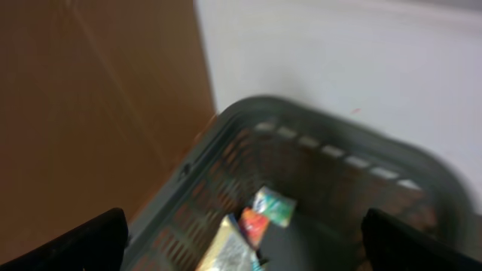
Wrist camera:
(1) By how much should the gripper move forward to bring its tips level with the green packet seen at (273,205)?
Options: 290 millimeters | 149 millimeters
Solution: 290 millimeters
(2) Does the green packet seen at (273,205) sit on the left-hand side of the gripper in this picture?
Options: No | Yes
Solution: No
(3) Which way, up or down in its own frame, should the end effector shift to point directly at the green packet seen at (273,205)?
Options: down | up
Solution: down
